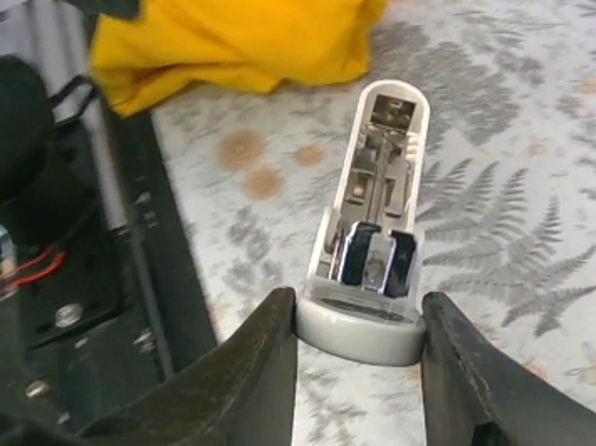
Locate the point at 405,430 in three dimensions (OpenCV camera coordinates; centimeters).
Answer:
(5.8, 11.2, 35.1)

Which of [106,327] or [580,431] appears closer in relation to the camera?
[580,431]

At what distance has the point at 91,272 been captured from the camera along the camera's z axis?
0.461 meters

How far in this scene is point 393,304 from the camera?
0.128 m

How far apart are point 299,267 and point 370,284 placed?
0.298m

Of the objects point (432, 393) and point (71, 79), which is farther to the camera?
point (71, 79)

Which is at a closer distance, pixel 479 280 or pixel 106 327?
pixel 479 280

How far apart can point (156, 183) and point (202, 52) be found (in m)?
0.103

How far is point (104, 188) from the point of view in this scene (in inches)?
20.13

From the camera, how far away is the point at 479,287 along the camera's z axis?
385 millimetres

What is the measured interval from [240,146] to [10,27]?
32.4cm

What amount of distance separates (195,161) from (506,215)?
233mm

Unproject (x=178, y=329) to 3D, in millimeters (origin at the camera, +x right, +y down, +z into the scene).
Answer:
(-75, 68, 429)

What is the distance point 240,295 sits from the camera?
1.402 feet

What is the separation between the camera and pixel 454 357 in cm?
10.3

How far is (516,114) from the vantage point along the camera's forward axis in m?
0.449

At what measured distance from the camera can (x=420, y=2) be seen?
1.767 ft
